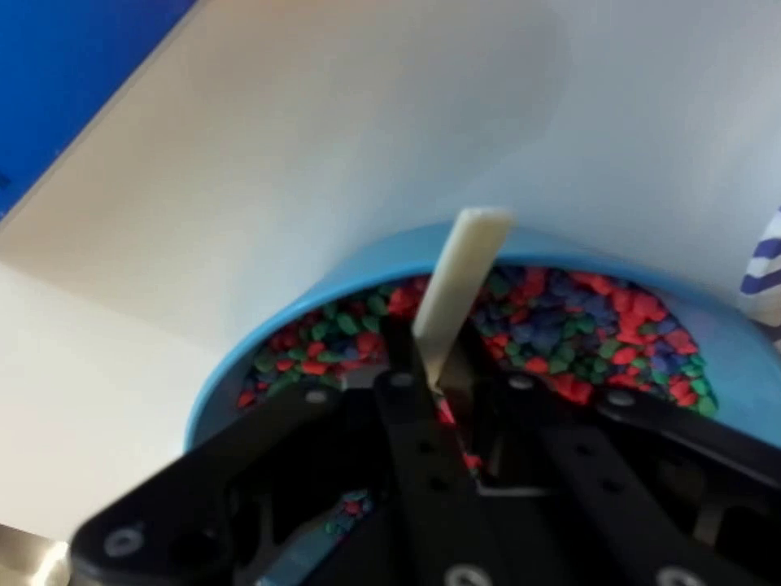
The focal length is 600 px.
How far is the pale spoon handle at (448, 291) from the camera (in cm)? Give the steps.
Real size ≈ 1.2 cm
Edges: (428, 283), (474, 303)
Apparent size = sqrt((474 - 428)^2 + (303 - 283)^2) = 50 px
Depth = focal length * real size / apparent size = 600 * 1.2 / 50 = 14.4 cm
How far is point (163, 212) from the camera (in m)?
0.204
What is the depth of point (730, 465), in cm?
10.0
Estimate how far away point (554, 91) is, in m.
0.170
